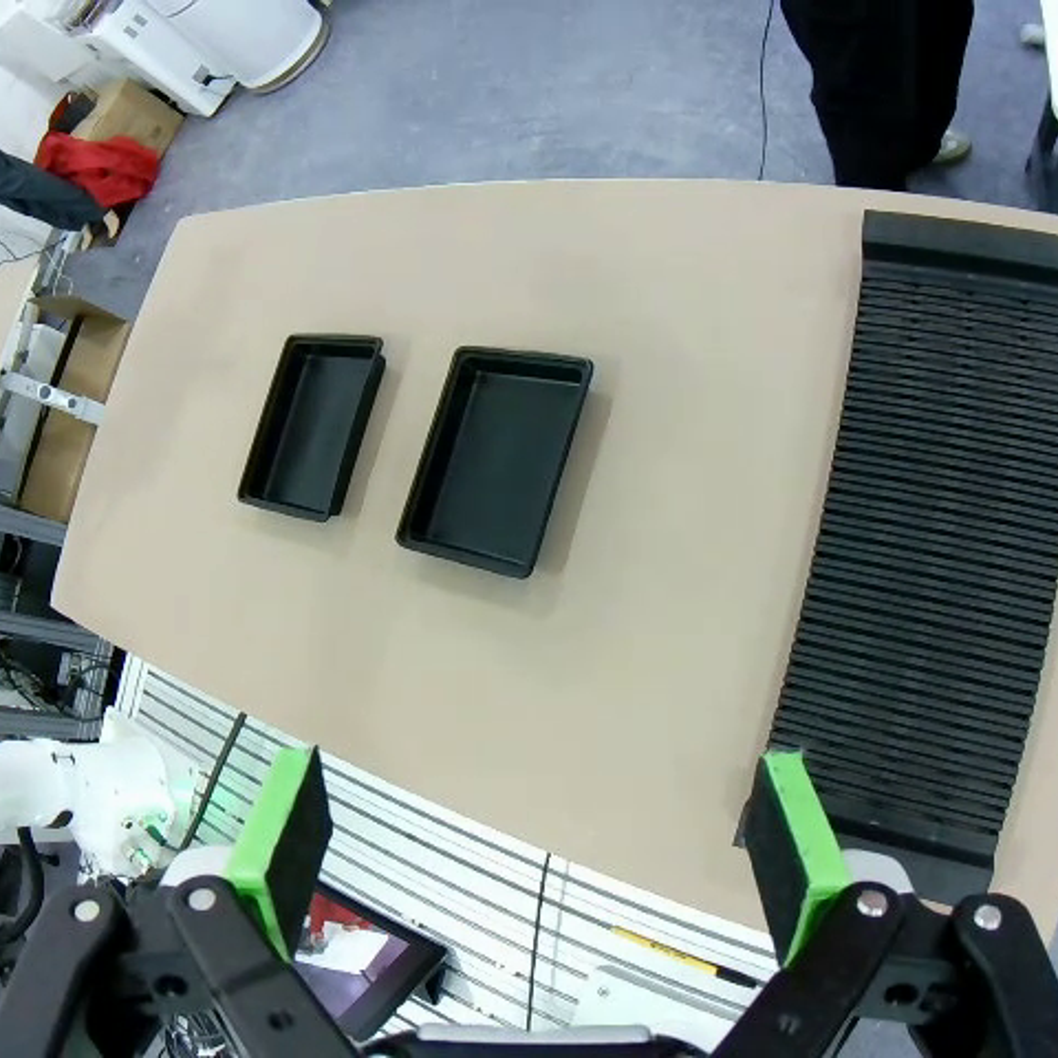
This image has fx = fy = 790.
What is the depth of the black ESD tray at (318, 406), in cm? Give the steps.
Actual size ~ 19.2 cm
Edges: (285, 513), (339, 335)
Size in pixels = sqrt((339 - 285)**2 + (513 - 335)**2) = 186 px
Distance from the camera = focal length * actual size / size in pixels = 790 * 19.2 / 186 = 81.5 cm
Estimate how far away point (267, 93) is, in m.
2.501
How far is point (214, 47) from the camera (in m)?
2.292
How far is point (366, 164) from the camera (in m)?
2.133
